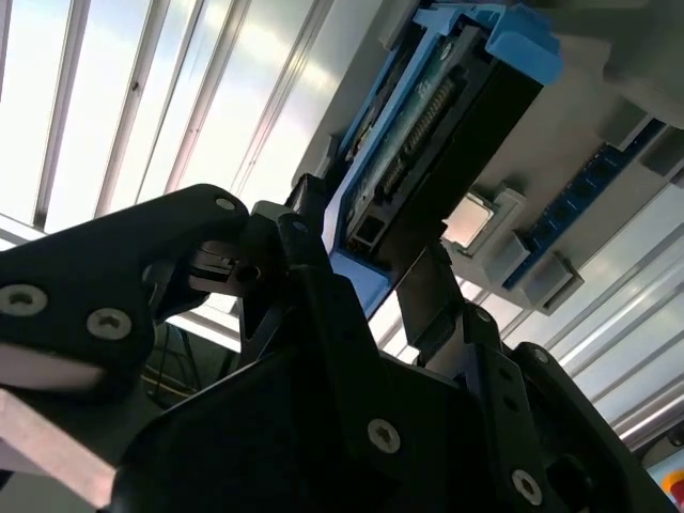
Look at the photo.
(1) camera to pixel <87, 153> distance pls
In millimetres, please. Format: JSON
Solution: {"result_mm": 283}
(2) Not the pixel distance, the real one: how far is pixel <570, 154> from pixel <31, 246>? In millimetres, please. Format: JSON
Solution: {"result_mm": 276}
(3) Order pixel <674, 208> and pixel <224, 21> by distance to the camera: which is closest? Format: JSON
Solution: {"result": "pixel <224, 21>"}
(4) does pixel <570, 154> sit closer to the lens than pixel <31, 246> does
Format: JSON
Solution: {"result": false}
